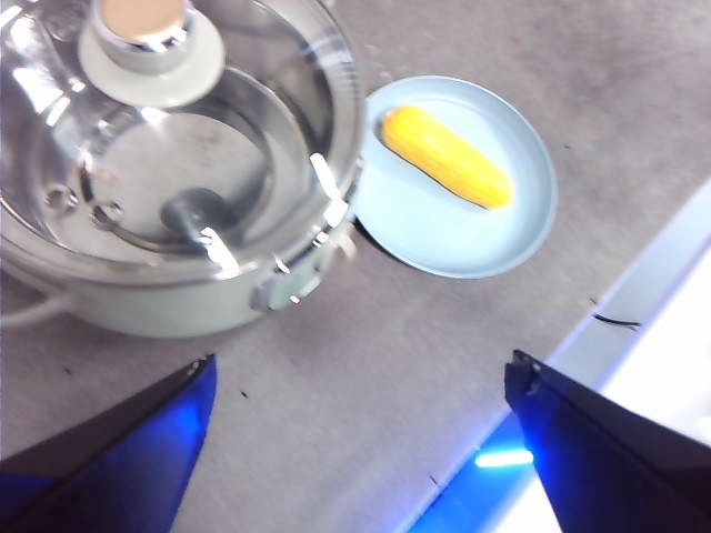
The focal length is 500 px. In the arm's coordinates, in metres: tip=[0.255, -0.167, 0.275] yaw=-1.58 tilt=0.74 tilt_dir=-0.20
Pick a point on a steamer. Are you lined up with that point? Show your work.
Steamer: pixel (167, 300)
Spot straight below the gripper: (305, 427)
Error right in the picture: about -0.083 m
Error up in the picture: about 0.059 m
Picture right, in the arm's axes = (cos(yaw), sin(yaw)) = (cos(-1.58), sin(-1.58)) = (-0.009, -1.000)
Picture up, in the arm's axes = (-sin(yaw), cos(yaw)) = (1.000, -0.009)
Move = error right * picture right + error up * picture up = -0.083 * (-0.009, -1.000) + 0.059 * (1.000, -0.009) = (0.060, 0.082) m
New position = tip + move = (0.255, -0.167) + (0.060, 0.082) = (0.315, -0.085) m
Length of the move = sqrt(0.060^2 + 0.082^2) = 0.102 m
Lined up (within 0.02 m)? 0.102 >= 0.02, so no
